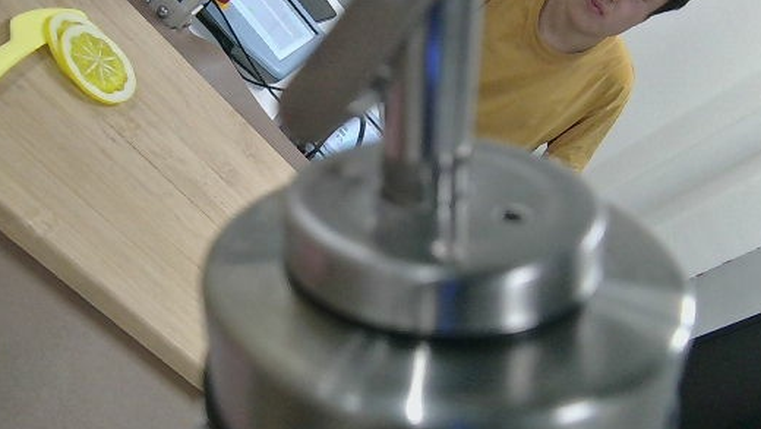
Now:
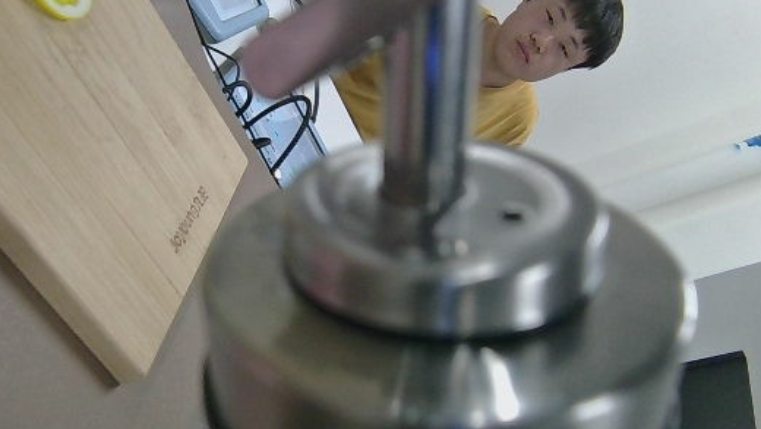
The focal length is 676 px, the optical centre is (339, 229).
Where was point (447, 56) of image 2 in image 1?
moved
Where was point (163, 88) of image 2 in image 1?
[214, 139]
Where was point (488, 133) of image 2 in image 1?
[580, 102]
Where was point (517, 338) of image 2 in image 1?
moved
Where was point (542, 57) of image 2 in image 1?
[617, 6]
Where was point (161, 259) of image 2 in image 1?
hidden
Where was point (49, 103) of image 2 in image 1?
[111, 176]
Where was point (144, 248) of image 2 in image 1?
hidden
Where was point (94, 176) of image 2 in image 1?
[159, 228]
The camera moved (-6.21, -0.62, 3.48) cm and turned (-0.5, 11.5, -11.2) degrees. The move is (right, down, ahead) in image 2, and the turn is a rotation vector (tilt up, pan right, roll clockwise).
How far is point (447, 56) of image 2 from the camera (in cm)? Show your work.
Match in image 1: it moved, so can't triangulate
Estimated depth ~ 13.8 cm
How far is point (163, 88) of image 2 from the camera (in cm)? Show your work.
Match in image 1: (214, 139)
Lens distortion: small
Corrected for the turn = (214, 139) rotated by (0.5, -11.5, 11.2) degrees = (89, 90)
Parallax in x = 89 - 163 = -74 px
Pixels from centre = 89 - 339 = -250 px
Depth = (focal length * move right - pixels from centre * move ahead) / parallax = (676 * (-6.21) - (-250) * 3.48) / (-74) = (-4197.96 - (-870)) / (-74) = -3327.96 / (-74) = 45.0 cm
